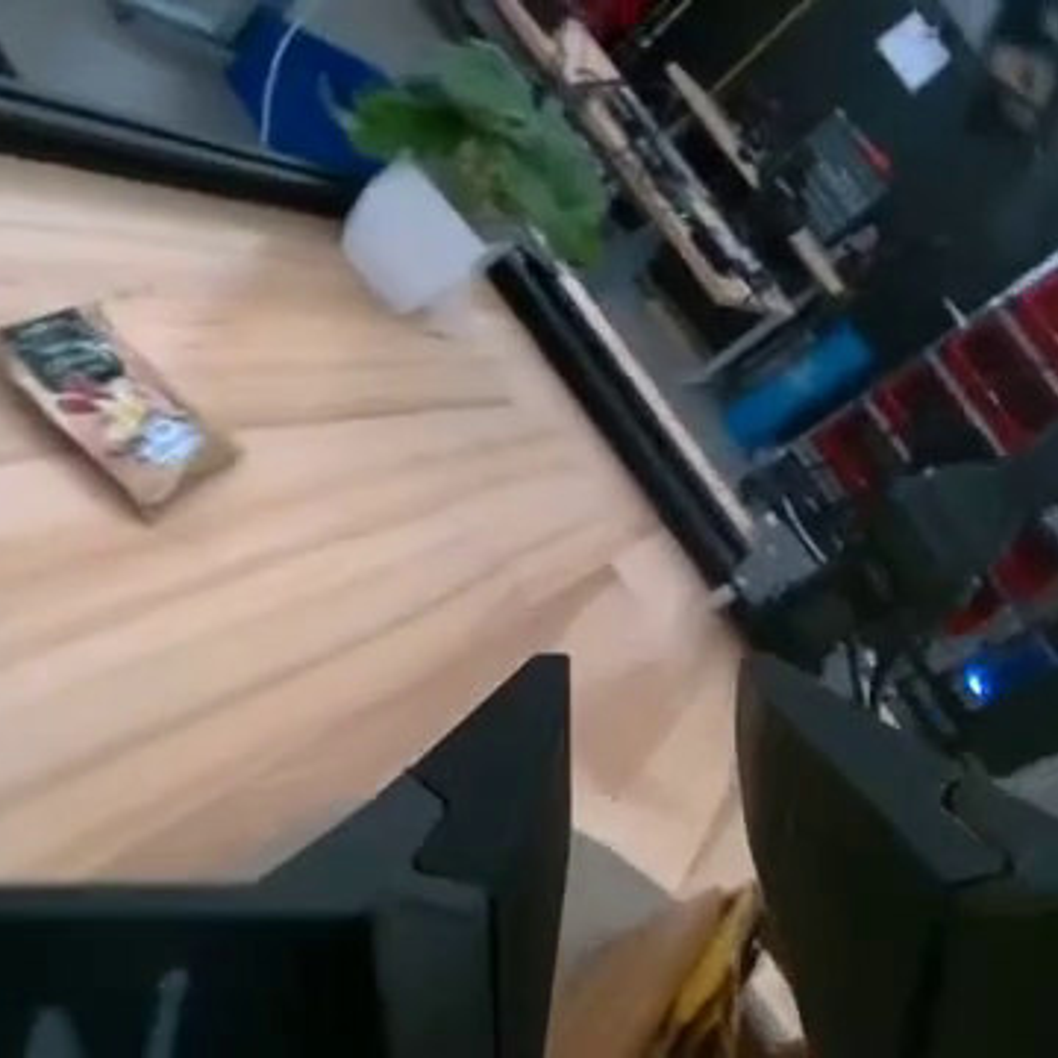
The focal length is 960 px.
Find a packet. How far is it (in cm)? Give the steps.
Location: (83, 377)
Edges: (32, 322), (195, 484)
Apparent size = √((195 - 32)² + (484 - 322)²) = 230 px
True size ≈ 7.3 cm
Distance from the camera = focal length · true size / apparent size = 960 · 7.3 / 230 = 30.5 cm
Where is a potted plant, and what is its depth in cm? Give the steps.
Location: (489, 177)
Edges: (361, 200), (581, 136)
Apparent size = √((581 - 361)² + (200 - 136)²) = 229 px
True size ≈ 12.0 cm
Distance from the camera = focal length · true size / apparent size = 960 · 12.0 / 229 = 50.3 cm
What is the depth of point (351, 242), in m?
0.515
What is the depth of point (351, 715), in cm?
32.5
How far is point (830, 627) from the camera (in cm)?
64.3
